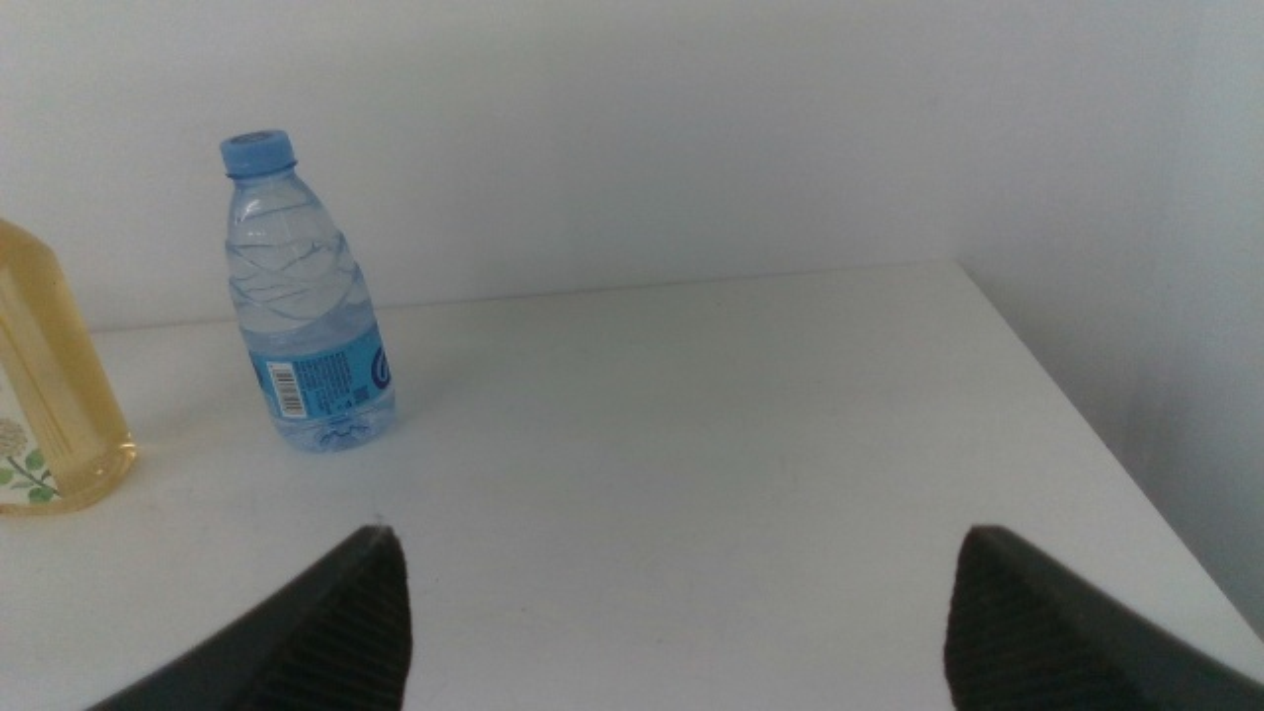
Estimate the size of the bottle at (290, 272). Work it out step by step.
Physical span ≈ 16.4 cm
Endpoints: (245, 135), (348, 444)
Apparent span = √((348 − 245)² + (444 − 135)²) = 326 px
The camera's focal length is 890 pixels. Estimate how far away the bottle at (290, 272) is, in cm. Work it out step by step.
Distance from the camera = focal length × physical span ÷ apparent span = 890 × 16.4 ÷ 326 = 44.8 cm
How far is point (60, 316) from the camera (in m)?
0.44
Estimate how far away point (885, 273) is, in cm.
62.7
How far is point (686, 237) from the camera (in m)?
0.62
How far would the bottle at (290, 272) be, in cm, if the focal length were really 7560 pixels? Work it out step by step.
Distance from the camera = focal length × physical span ÷ apparent span = 7560 × 16.4 ÷ 326 = 380.3 cm
